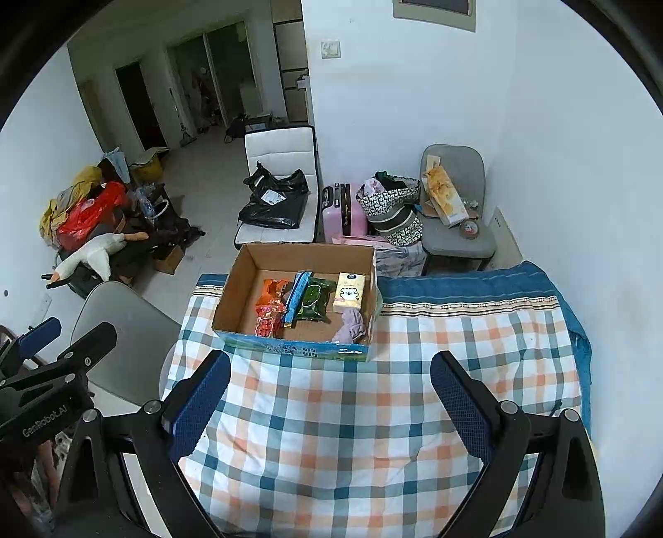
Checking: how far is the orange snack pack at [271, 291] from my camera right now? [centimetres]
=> 60.5cm
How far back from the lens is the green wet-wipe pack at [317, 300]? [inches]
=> 22.7in
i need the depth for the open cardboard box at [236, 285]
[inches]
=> 23.2in
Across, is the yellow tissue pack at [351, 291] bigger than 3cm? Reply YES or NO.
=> YES
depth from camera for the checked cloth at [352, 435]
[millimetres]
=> 432mm
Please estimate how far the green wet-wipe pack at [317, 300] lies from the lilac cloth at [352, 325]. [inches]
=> 4.0in
